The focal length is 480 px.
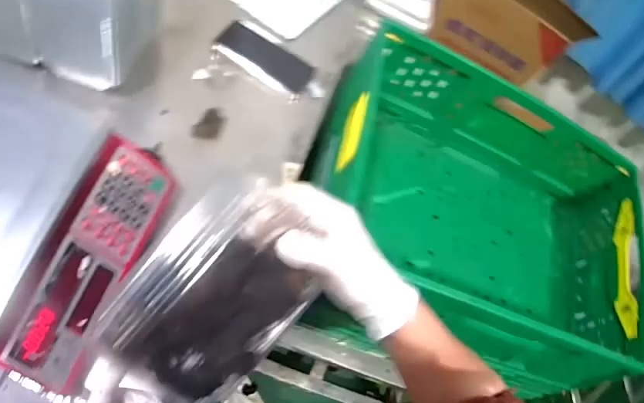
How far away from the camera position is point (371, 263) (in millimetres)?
360

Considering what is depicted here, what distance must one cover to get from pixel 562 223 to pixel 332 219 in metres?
0.74

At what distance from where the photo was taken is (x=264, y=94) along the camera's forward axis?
0.69 m

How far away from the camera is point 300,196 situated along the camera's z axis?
358 millimetres

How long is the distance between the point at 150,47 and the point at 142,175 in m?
0.22

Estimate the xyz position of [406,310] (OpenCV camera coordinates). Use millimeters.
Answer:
(69, 85, 368)

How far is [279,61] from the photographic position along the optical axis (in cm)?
72.3

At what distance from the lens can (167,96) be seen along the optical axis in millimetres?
630

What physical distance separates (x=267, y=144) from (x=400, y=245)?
27.0cm

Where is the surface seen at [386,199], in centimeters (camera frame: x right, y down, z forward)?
(10.7, -0.3, 77.9)

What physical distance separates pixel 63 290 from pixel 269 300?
0.25 metres

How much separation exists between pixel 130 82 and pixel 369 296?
457 millimetres

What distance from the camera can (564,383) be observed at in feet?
2.35

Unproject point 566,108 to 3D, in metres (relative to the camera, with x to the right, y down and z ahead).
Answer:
(0.843, -0.293, 1.433)

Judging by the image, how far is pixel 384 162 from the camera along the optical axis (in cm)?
80.7

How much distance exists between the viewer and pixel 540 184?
91.2cm

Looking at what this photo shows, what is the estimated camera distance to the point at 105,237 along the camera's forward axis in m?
0.48
